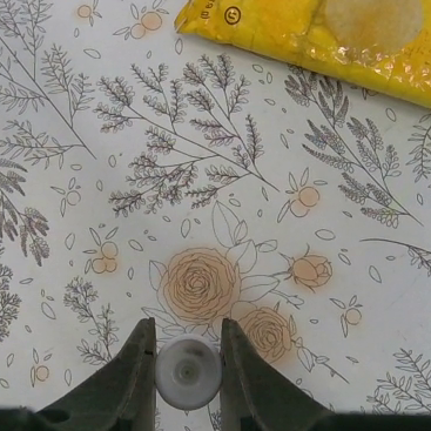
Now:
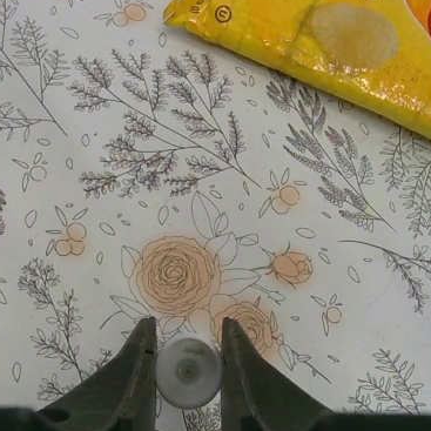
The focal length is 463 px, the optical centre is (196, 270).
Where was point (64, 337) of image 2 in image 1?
[104, 346]
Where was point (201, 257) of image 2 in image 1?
[222, 266]
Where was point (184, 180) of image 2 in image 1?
[205, 191]
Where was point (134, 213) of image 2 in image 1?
[159, 228]
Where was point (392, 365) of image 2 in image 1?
[414, 365]
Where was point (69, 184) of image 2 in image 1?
[100, 206]
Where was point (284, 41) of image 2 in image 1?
[296, 36]
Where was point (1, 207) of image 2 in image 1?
[45, 232]
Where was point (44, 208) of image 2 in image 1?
[80, 230]
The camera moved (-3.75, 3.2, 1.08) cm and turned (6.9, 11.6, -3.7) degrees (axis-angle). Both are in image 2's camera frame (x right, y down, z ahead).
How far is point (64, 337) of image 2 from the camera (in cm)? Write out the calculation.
Same point in image 1: (104, 346)
Lens distortion: small
Without the rotation = (104, 346) rotated by (-6.9, -11.6, 3.7) degrees = (-10, 402)
Shift in x = -10 - 64 = -74 px
Pixels from centre = -10 - 196 = -206 px
Depth = (focal length * move right - pixels from centre * move ahead) / shift = (463 * (-3.75) - (-206) * 1.08) / (-74) = (-1736.25 - (-222.48)) / (-74) = -1513.77 / (-74) = 20.5 cm
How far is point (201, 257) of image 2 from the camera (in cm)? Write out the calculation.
Same point in image 1: (222, 266)
Lens distortion: small
Without the rotation = (222, 266) rotated by (-6.9, -11.6, 3.7) degrees = (126, 321)
Shift in x = 126 - 201 = -75 px
Pixels from centre = 126 - 196 = -70 px
Depth = (focal length * move right - pixels from centre * move ahead) / shift = (463 * (-3.75) - (-70) * 1.08) / (-75) = (-1736.25 - (-75.6)) / (-75) = -1660.65 / (-75) = 22.1 cm
